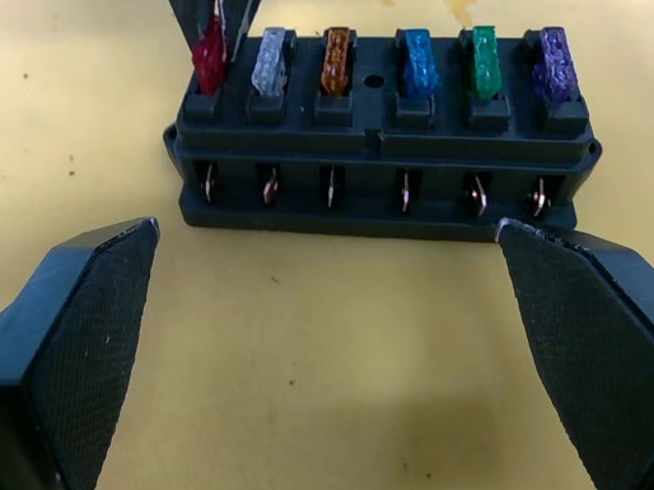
Query: Which is wider when you consider the real objects, the small black slotted fuse box near (407, 135) or the small red fuse? Format: JSON
Result: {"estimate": "small black slotted fuse box"}
Query: Image-space vertical direction needed to move the small red fuse onto the small black slotted fuse box near (407, 135): up or down? Format: JSON
Result: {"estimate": "down"}
Query: Keeping the small black slotted fuse box near (407, 135) where it is, which way must the small red fuse be moved to reach it, right or left? Format: JSON
Result: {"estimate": "right"}
